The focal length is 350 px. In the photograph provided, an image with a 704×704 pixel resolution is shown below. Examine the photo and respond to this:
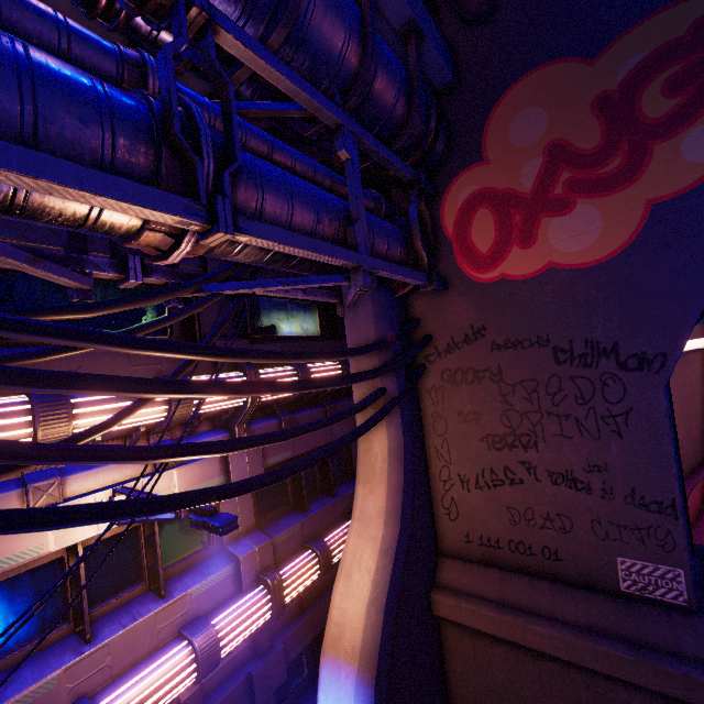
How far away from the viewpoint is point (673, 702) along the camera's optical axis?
18.9 ft

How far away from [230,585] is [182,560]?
115 cm

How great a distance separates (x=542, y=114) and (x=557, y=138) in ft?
1.88

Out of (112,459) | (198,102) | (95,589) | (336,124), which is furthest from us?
(95,589)

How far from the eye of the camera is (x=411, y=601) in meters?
7.30

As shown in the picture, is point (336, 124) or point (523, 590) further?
point (523, 590)

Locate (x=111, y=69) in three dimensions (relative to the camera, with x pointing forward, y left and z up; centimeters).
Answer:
(370, 252, 296)

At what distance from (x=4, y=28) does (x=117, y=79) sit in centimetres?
86

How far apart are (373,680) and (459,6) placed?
1313cm

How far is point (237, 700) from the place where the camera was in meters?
7.28

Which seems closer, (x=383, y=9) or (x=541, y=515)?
(x=383, y=9)

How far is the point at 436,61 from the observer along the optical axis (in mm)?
7035

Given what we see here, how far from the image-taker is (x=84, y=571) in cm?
564

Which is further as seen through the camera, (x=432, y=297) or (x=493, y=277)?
(x=432, y=297)

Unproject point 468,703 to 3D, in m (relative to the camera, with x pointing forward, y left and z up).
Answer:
(7.82, -2.58, -7.81)

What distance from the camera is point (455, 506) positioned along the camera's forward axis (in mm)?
8227

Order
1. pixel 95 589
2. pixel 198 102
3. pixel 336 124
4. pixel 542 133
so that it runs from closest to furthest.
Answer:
1. pixel 198 102
2. pixel 336 124
3. pixel 95 589
4. pixel 542 133

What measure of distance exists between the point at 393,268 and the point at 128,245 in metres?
3.84

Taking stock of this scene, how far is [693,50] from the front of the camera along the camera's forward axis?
557 cm

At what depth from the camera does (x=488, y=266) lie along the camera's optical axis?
7.54 meters

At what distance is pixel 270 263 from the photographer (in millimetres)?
5023

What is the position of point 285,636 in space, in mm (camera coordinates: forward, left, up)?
(8445, 1597, -6822)

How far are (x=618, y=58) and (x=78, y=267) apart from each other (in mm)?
9032
